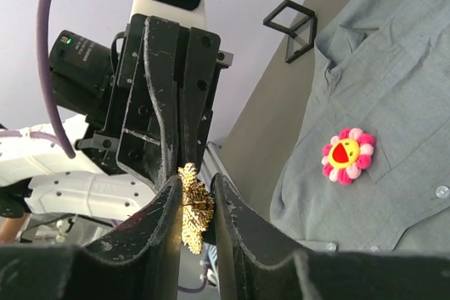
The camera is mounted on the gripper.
**To drag the round plush flower brooch toward the centre of the photo, which way should it be pulled, left or right?**
left

**Which half of the frame is the better place to drop a tool that must not touch the round plush flower brooch, left or right?**
left

